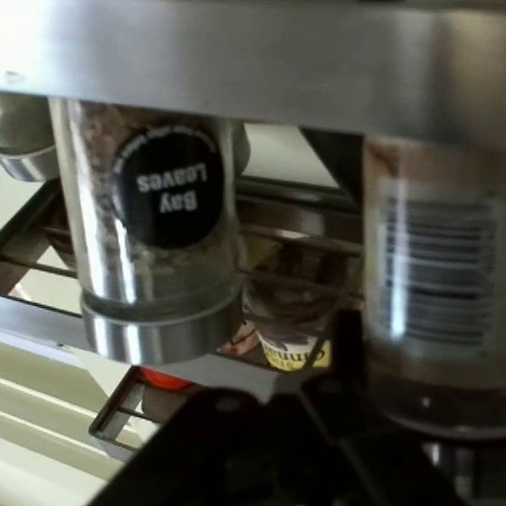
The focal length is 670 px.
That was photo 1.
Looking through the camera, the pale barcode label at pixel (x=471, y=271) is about 11.8 cm away.
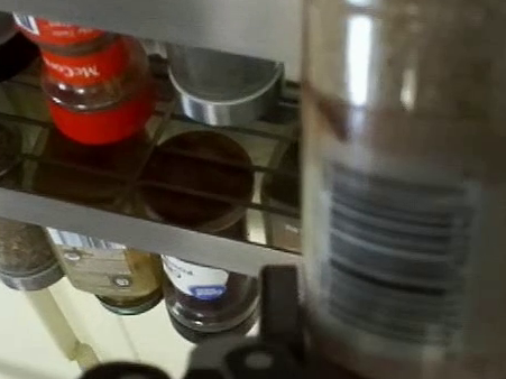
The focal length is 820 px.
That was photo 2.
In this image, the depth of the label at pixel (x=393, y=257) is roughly 12.2 cm.
